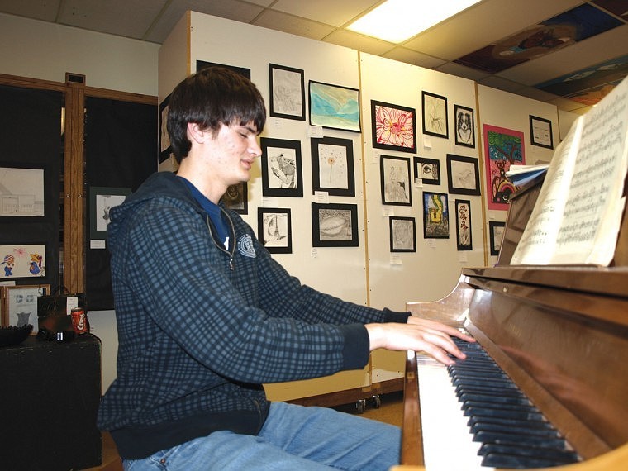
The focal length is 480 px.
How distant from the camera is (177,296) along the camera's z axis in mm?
969

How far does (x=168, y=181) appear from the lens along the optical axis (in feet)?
3.98

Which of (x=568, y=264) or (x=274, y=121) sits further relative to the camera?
(x=274, y=121)

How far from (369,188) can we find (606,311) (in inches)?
130

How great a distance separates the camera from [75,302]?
2891 millimetres

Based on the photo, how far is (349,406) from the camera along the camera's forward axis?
383 cm

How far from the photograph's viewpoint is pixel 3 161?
140 inches

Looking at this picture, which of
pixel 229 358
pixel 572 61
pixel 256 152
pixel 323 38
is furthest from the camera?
pixel 572 61

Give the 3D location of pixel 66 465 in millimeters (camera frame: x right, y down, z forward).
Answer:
(-1313, 1221, 2545)

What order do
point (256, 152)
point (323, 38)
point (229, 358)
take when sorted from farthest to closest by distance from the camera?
1. point (323, 38)
2. point (256, 152)
3. point (229, 358)

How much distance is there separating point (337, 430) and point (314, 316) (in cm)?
40

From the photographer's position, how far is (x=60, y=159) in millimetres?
3750

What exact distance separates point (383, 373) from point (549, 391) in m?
3.08

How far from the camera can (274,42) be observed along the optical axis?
11.6ft

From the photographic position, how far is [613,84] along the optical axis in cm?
592

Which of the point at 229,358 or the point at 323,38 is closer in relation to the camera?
the point at 229,358

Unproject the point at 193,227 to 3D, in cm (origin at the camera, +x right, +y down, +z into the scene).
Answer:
(-27, -2, 107)

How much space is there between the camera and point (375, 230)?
3938 millimetres

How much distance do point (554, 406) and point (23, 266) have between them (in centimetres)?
379

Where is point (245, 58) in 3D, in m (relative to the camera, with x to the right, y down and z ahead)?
(-0.49, -1.25, 3.38)

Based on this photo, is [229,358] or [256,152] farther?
[256,152]

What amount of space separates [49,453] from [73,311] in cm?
76

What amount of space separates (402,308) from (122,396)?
3.18 meters
